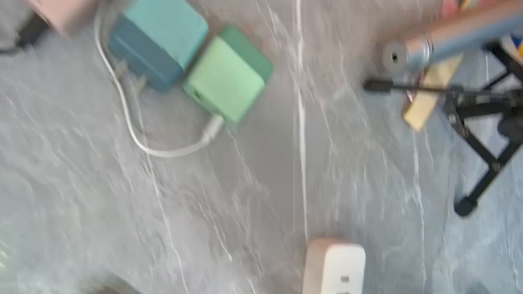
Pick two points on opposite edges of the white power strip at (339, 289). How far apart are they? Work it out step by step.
Real size: about 4.7 cm
Opposite edges: (302, 286), (361, 292)
Apparent size = sqrt((361 - 302)^2 + (292 - 286)^2) = 59 px
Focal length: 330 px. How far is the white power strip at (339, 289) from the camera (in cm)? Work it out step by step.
Depth = focal length * real size / apparent size = 330 * 4.7 / 59 = 26.3 cm
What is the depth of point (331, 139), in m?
0.28
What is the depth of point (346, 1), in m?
0.27
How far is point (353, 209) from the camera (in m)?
0.29
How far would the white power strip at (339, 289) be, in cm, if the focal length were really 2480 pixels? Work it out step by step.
Depth = focal length * real size / apparent size = 2480 * 4.7 / 59 = 197.6 cm
